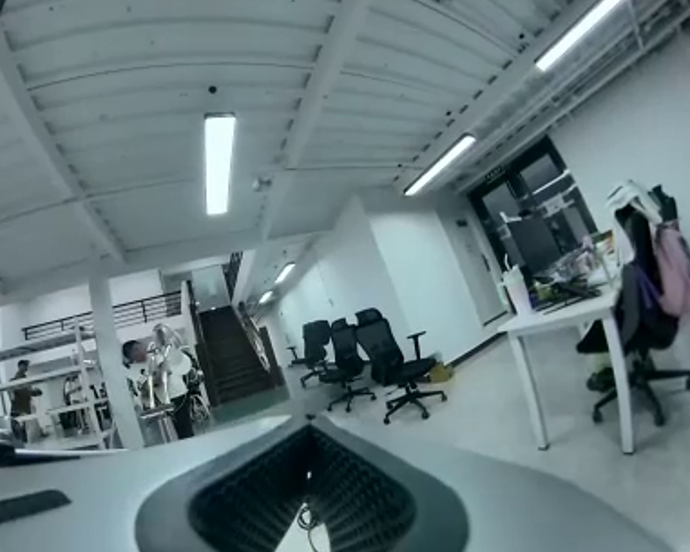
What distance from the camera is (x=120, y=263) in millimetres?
2931

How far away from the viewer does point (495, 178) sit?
440.1 cm

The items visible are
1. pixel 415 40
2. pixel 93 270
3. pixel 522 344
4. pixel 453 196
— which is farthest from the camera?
pixel 453 196

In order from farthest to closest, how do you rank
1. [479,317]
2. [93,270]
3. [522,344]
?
1. [479,317]
2. [93,270]
3. [522,344]

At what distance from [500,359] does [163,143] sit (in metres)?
4.220

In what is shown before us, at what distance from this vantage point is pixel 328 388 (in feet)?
13.290

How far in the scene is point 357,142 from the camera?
9.365 feet

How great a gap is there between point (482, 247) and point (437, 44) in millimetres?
3483

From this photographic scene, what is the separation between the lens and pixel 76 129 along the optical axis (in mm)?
1254

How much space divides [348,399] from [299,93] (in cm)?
336.0

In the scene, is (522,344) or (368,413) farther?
(368,413)

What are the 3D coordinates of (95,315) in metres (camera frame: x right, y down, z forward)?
(-3.152, 0.503, 2.609)

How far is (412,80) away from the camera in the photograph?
87.17 inches

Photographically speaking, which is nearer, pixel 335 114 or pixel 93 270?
pixel 335 114

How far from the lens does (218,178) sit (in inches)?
77.17

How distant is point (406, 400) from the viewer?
2619mm

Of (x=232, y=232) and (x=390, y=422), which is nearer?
(x=390, y=422)

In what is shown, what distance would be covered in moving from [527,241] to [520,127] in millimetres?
3136

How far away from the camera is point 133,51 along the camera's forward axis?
41.20 inches

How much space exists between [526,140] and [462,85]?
5.907 feet

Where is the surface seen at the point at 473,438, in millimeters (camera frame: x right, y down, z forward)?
(952, 1156, 1731)

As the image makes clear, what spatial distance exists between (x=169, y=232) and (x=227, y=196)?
4.772ft

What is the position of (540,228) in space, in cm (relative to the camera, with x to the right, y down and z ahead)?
(139.6, -33.4, 175.8)
